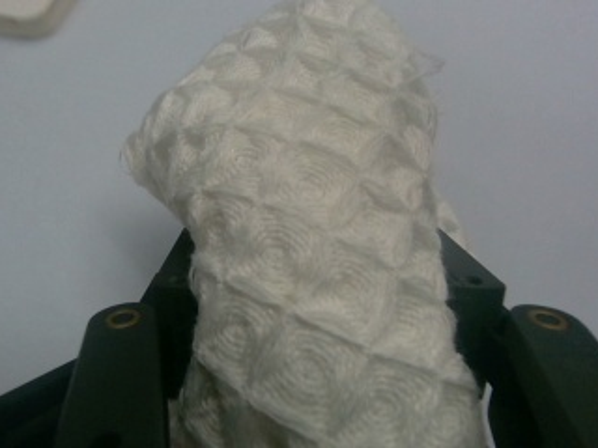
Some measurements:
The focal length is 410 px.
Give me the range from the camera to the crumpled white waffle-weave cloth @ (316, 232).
6.4 cm
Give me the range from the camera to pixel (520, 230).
15.3 cm
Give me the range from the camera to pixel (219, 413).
6.7 cm
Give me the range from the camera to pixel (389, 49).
8.7 cm
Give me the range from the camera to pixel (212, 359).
6.3 cm
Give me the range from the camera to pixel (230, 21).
19.4 cm
